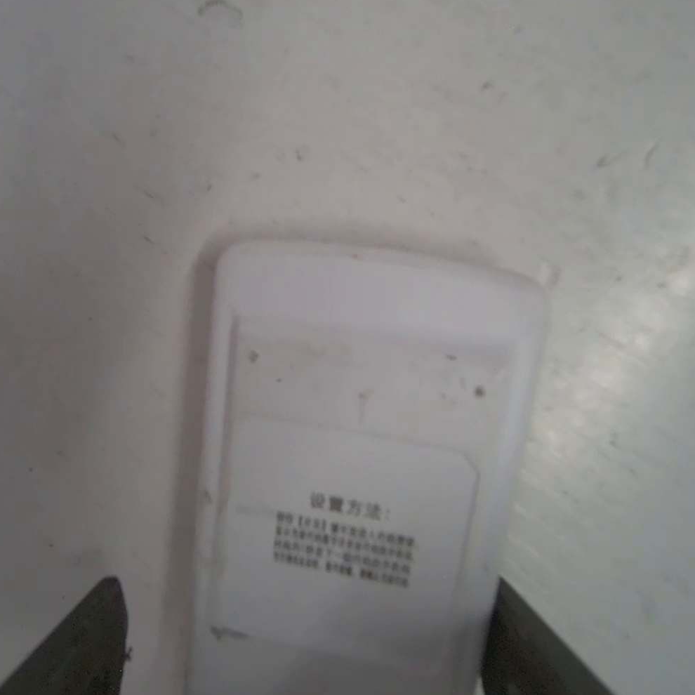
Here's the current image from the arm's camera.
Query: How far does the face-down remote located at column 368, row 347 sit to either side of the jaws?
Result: 1.3 cm right
